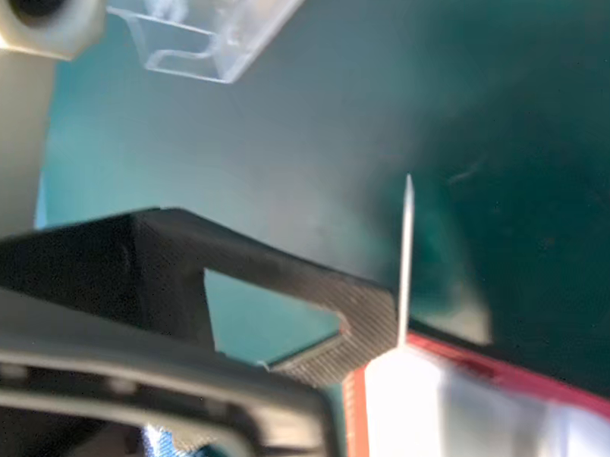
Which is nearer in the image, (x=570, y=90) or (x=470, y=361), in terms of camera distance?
(x=570, y=90)

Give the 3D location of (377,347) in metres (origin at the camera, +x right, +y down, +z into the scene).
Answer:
(0.020, 0.029, 0.133)

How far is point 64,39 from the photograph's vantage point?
0.419 feet

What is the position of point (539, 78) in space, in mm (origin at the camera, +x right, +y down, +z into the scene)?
(50, -30, 103)

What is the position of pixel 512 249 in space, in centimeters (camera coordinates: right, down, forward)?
(4.9, 0.5, 11.4)

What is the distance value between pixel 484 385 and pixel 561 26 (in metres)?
0.08

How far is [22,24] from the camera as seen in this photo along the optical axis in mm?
122

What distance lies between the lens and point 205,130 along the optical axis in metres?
0.24

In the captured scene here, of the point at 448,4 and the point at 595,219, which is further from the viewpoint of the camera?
the point at 448,4

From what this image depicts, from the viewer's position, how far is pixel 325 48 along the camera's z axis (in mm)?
160

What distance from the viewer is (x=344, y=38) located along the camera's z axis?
0.15 metres

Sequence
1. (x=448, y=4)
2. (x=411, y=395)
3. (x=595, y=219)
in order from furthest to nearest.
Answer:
(x=411, y=395) → (x=448, y=4) → (x=595, y=219)

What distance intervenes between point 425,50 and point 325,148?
49mm

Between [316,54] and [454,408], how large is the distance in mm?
108

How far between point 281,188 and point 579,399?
0.400 ft

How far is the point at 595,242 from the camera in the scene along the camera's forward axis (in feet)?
0.32

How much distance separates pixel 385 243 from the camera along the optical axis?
0.15 meters

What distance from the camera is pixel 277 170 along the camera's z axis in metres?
0.19

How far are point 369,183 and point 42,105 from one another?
0.09 m

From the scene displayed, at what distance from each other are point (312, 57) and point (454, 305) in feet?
0.28

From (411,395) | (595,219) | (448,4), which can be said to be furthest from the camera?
(411,395)

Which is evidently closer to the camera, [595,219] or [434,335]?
[595,219]

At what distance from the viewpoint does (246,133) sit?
0.683 ft
